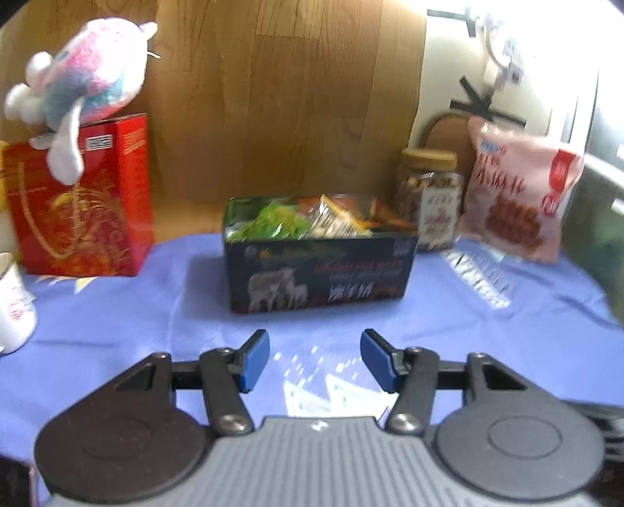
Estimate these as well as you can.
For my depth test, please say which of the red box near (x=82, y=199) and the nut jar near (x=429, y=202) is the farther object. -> The nut jar
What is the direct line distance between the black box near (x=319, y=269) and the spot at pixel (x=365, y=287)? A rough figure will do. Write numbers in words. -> Six centimetres
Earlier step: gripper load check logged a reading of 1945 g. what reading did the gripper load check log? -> The load check logged 1945 g.
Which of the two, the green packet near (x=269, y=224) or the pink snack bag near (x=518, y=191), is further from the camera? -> The pink snack bag
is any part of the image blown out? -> Yes, the upper right area is very bright and washed out.
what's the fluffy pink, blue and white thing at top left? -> a plush toy
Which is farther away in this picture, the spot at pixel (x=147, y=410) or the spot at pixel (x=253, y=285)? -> The spot at pixel (x=253, y=285)
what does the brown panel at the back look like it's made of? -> It looks like wood, with visible grain and plank seams.
